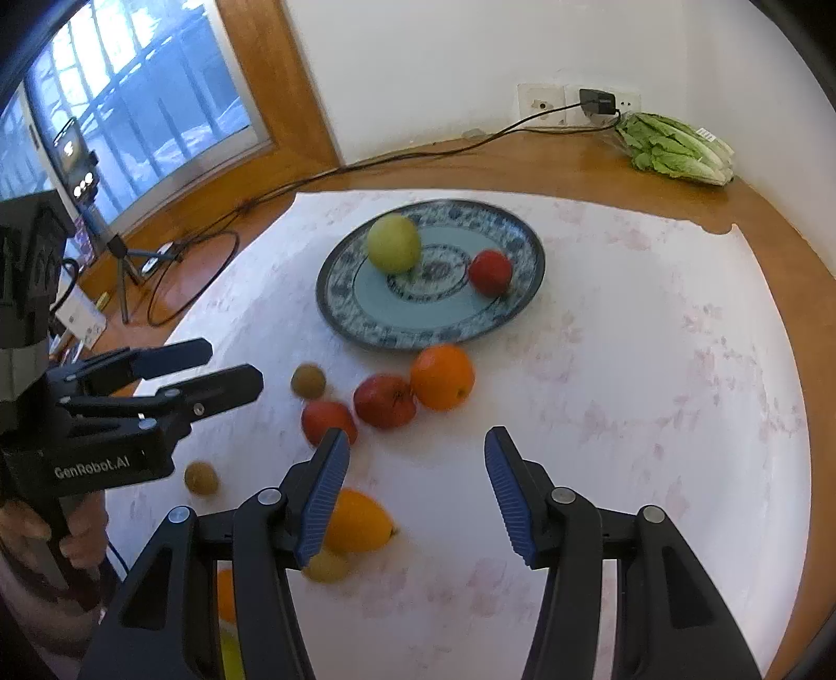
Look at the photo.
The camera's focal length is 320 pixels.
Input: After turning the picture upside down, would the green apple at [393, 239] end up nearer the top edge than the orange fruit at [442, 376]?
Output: no
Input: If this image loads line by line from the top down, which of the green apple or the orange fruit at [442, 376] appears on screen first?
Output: the green apple
